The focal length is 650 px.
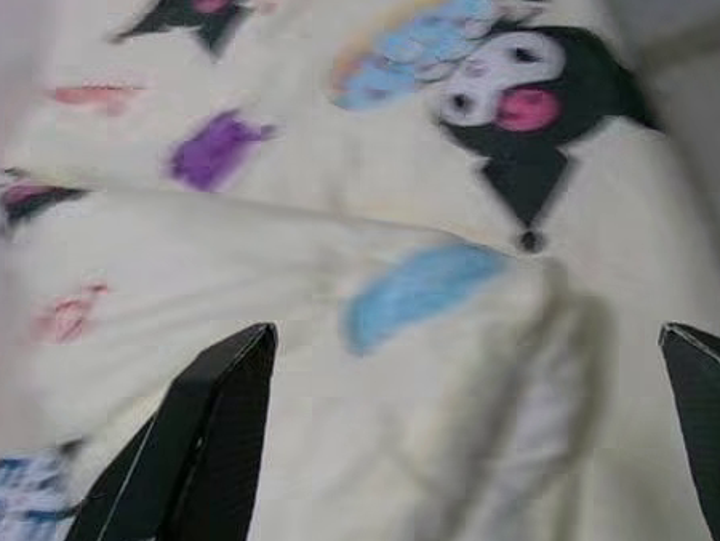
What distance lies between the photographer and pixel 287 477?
1.029 ft

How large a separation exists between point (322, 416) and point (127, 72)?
0.571 meters

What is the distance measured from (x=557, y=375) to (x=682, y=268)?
129 mm

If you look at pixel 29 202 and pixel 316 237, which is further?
pixel 29 202

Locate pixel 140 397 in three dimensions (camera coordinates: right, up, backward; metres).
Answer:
(-0.129, -0.075, -0.394)

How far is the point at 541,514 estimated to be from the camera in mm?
286

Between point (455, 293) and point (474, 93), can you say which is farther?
point (474, 93)

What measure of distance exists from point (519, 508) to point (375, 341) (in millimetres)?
102

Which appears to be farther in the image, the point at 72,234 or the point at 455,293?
the point at 72,234

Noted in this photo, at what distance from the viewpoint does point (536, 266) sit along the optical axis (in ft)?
0.987

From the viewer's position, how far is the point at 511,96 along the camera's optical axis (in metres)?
0.467

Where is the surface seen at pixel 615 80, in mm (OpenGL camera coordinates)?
(182, 135, -446)

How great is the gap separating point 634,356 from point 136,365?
0.293 m

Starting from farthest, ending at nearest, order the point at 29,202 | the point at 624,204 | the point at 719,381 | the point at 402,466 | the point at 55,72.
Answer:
the point at 55,72 → the point at 29,202 → the point at 624,204 → the point at 402,466 → the point at 719,381

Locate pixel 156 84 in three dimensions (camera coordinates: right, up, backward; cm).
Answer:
(-21.7, 20.0, -70.9)

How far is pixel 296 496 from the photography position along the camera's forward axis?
0.993 ft

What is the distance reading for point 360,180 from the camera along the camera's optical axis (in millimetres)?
494

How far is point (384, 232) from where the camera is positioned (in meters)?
0.407

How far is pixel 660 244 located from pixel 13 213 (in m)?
0.525

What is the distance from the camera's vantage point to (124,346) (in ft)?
1.387

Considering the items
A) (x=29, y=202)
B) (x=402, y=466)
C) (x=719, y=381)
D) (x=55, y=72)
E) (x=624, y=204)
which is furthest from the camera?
(x=55, y=72)

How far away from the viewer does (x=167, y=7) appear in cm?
77.4

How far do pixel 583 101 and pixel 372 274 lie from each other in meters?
0.203
